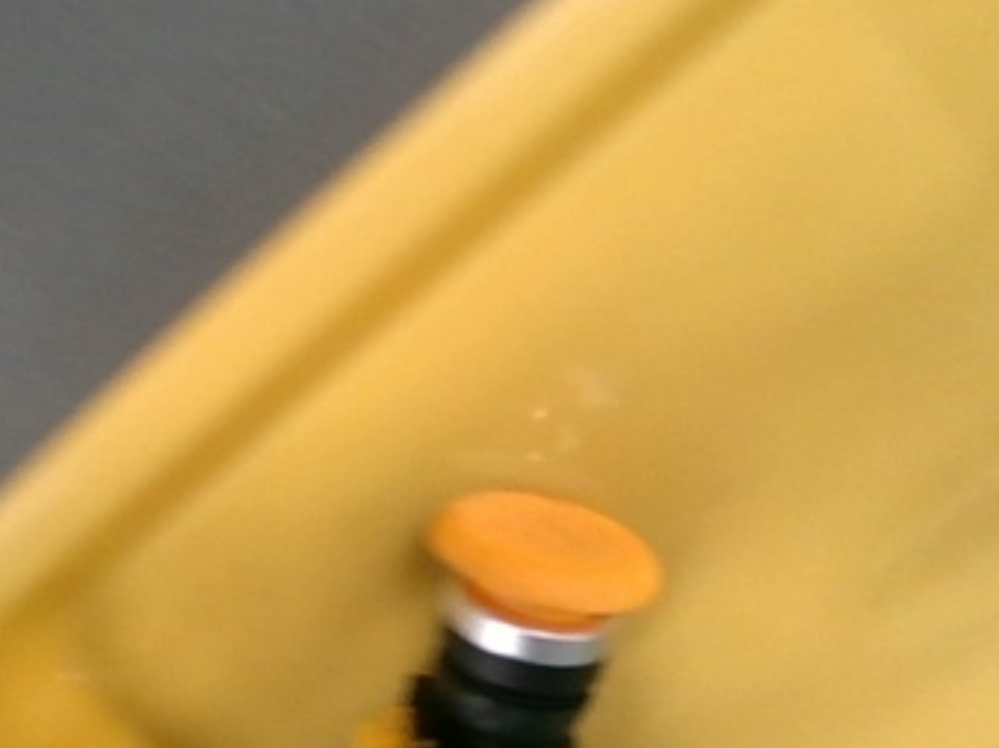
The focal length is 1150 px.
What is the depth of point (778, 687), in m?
0.223
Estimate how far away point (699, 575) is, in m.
0.218
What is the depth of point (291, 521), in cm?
21.7
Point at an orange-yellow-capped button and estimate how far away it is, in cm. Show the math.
Pixel: (548, 560)
Endpoints: (429, 533), (658, 591)
Apparent span = √((658 - 429)² + (591 - 533)²) = 236 px
Real span ≈ 4.0 cm
Distance from the camera = focal length · real span / apparent span = 1150 · 4.0 / 236 = 19.5 cm
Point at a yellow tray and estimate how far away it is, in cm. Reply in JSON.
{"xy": [855, 240], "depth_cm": 20.2}
